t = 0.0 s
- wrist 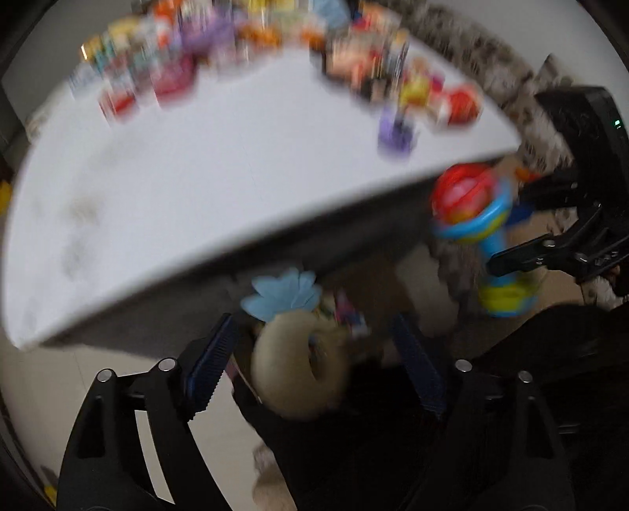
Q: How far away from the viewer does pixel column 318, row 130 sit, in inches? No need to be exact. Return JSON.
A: {"estimate_in": 7}
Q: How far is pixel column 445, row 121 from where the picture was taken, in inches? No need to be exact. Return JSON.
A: {"estimate_in": 8}
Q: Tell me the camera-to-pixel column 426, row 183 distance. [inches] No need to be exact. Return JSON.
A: {"estimate_in": 8}
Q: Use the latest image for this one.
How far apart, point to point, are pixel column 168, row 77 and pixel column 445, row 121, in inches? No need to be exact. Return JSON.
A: {"estimate_in": 12}
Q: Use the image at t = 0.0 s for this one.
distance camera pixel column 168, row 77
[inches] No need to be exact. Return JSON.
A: {"estimate_in": 6}
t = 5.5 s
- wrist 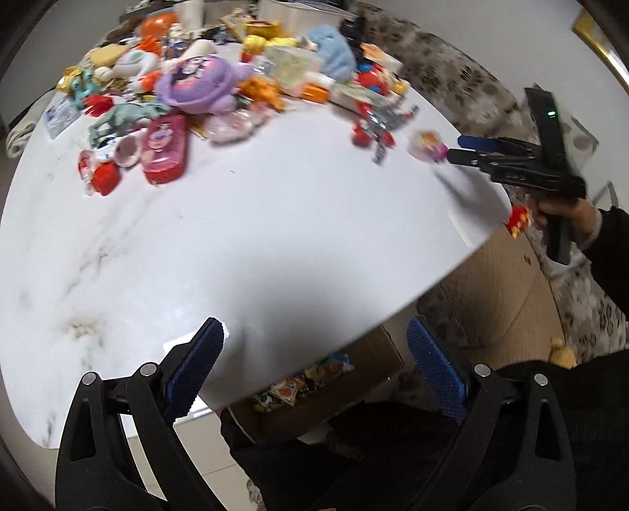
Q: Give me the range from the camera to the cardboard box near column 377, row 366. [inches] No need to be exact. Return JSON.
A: {"estimate_in": 25}
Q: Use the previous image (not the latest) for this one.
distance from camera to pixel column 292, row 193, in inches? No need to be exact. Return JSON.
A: {"estimate_in": 6}
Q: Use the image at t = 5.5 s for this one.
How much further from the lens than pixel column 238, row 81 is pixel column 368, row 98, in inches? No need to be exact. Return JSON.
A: {"estimate_in": 2}
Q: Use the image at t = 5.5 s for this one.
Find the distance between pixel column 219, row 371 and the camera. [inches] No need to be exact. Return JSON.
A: {"estimate_in": 5}
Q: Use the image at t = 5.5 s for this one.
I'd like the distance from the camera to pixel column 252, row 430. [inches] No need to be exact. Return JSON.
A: {"estimate_in": 17}
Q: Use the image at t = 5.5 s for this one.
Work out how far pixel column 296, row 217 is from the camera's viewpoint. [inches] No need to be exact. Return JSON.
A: {"estimate_in": 8}
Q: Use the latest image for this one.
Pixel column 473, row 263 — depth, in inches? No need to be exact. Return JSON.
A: {"estimate_in": 30}
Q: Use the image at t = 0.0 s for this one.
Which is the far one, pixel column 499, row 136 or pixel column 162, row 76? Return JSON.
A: {"estimate": "pixel column 499, row 136"}
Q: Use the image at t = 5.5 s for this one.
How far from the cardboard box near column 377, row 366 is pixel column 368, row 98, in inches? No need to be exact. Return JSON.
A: {"estimate_in": 25}
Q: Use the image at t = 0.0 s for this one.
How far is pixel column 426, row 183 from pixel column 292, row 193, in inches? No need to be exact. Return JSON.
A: {"estimate_in": 5}
